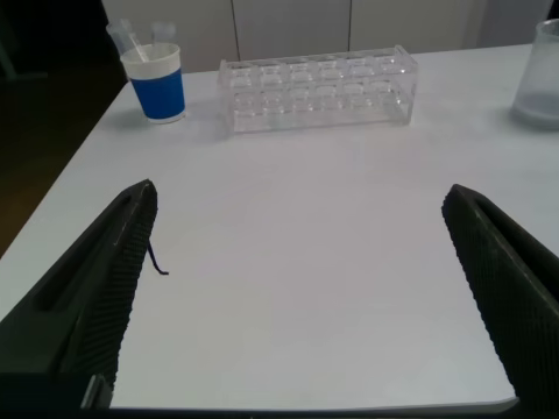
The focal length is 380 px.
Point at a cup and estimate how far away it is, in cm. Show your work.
Location: (153, 75)
Edge pixels: (151, 60), (162, 122)
Apparent size = √((162 − 151)² + (122 − 60)²) = 63 px
True size ≈ 8.6 cm
Distance from the camera = focal length × true size / apparent size = 380 × 8.6 / 63 = 51.9 cm
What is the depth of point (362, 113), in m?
0.49
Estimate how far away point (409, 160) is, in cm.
42.0
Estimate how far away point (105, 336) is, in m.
0.08
